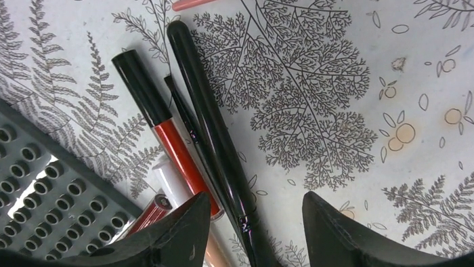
Operator: With a dark bar growing down from the image's top, would the pale stick at (221, 266) stay uncovered longer than the black brush at (214, 140)?
Robot: yes
Operator: Sweeping your gaze down the frame from its upper edge, which would you notice first, the pale stick at (221, 266) or the black brush at (214, 140)?
Robot: the black brush
Operator: For the longest reach from an image edge to the red-and-black stick at (164, 127), should the arm enter from the left or right edge?
Robot: right
